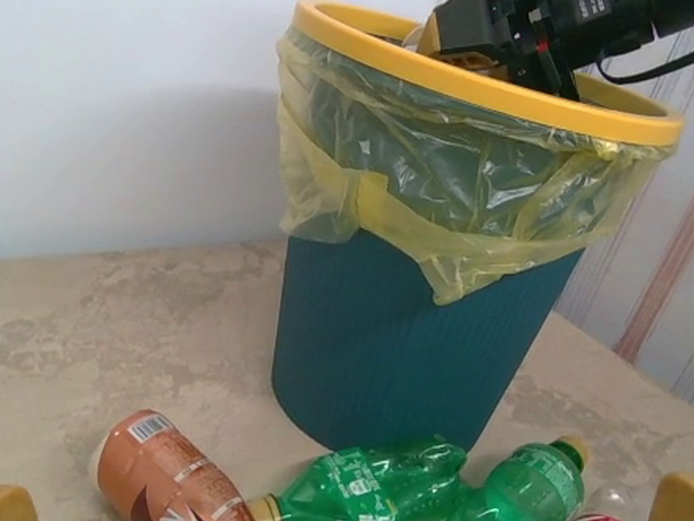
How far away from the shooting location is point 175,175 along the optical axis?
0.703m

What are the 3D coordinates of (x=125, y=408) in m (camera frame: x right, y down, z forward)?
(-0.173, 0.116, 0.470)

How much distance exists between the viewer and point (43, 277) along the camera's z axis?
1.978ft

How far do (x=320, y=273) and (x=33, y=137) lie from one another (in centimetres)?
36.1

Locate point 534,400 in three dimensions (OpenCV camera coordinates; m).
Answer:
(0.188, 0.141, 0.615)

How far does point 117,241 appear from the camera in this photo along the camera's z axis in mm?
699

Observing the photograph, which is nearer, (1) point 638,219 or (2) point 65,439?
(2) point 65,439

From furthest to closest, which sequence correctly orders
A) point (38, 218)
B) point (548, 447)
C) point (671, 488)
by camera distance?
1. point (38, 218)
2. point (548, 447)
3. point (671, 488)

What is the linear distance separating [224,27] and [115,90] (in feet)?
0.435

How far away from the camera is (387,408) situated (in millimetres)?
449

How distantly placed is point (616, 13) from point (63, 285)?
52.6 centimetres

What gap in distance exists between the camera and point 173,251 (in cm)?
71.9

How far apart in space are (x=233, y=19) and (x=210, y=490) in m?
0.499

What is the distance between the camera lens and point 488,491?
41.3 cm

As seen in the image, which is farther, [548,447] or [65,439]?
[548,447]

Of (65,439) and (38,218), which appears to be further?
(38,218)

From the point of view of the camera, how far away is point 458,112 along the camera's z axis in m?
0.327

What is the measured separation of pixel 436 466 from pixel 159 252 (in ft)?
1.394

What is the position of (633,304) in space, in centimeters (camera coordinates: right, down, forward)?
(37.4, 5.8, 80.4)

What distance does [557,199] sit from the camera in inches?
14.01

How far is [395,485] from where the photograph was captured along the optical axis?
1.352 feet

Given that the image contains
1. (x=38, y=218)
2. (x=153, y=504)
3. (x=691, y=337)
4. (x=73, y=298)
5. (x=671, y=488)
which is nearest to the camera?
(x=671, y=488)

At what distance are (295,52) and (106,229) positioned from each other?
38.9 cm
